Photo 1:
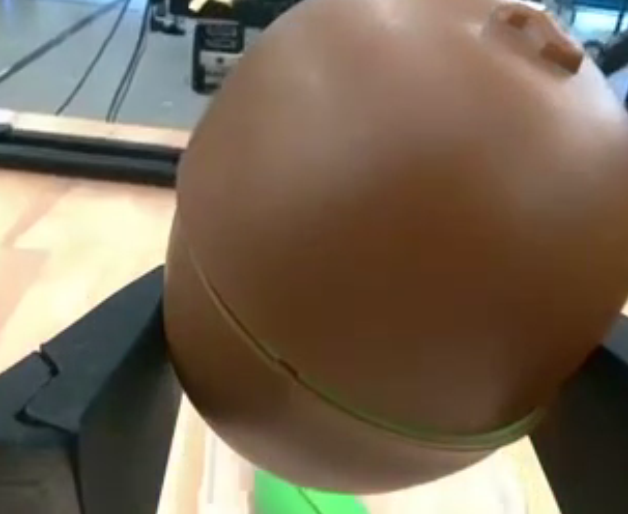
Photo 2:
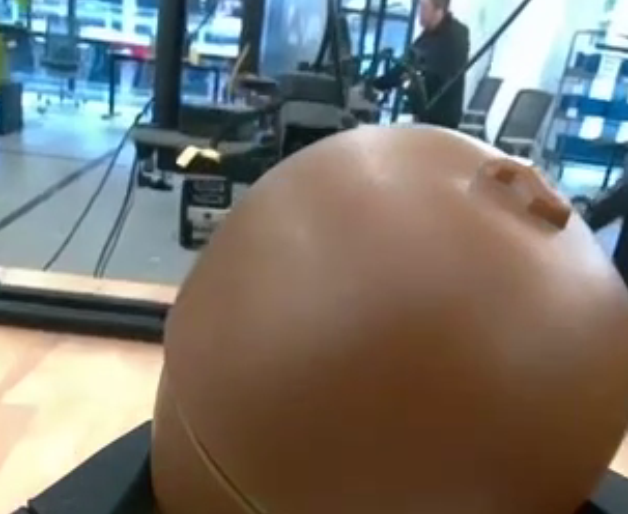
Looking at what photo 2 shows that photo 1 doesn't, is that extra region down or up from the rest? up
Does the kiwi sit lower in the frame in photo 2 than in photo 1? yes
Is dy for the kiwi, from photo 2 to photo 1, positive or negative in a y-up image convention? positive
